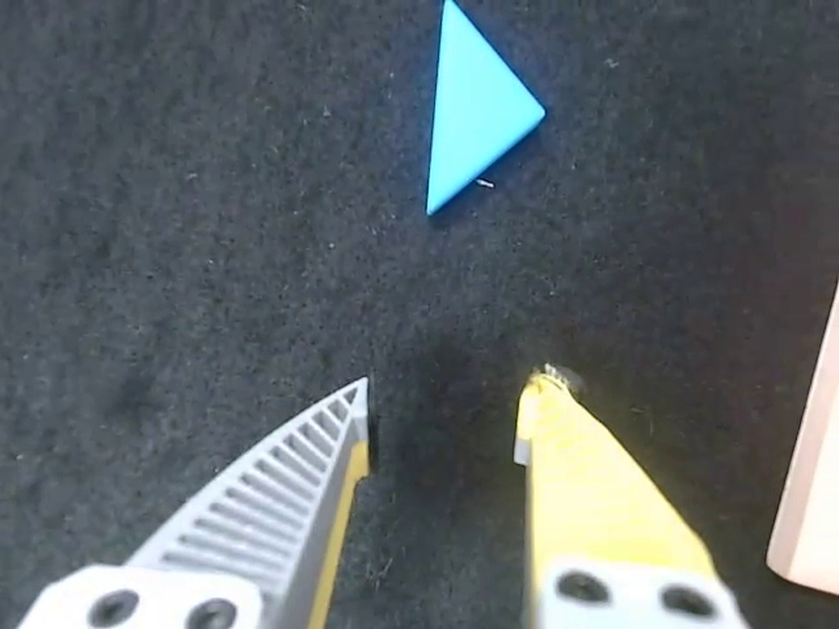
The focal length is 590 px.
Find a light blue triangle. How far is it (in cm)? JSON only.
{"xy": [479, 110], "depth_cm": 13.7}
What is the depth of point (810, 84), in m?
0.141
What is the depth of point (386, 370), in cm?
14.5
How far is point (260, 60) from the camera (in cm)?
14.5
